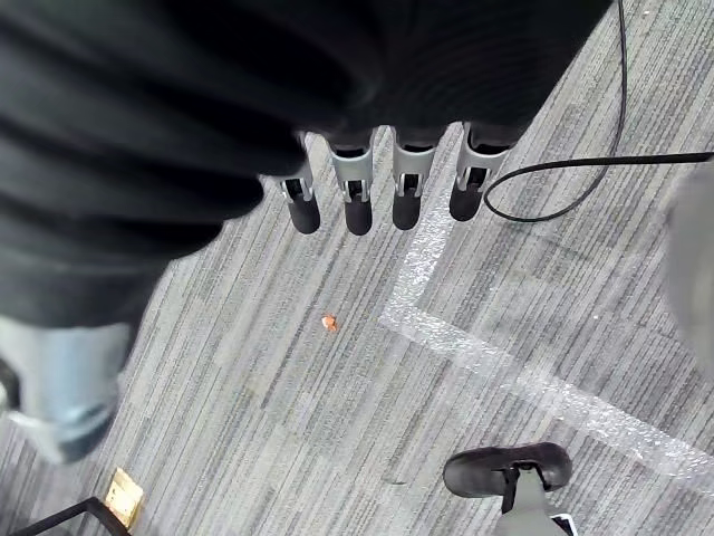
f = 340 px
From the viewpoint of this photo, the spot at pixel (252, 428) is 0.720 metres away.
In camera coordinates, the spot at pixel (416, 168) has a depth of 0.141 metres.
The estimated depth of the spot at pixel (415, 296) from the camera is 0.621 metres.
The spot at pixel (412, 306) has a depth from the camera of 0.622 metres.
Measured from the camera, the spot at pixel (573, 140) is 0.556 metres away.
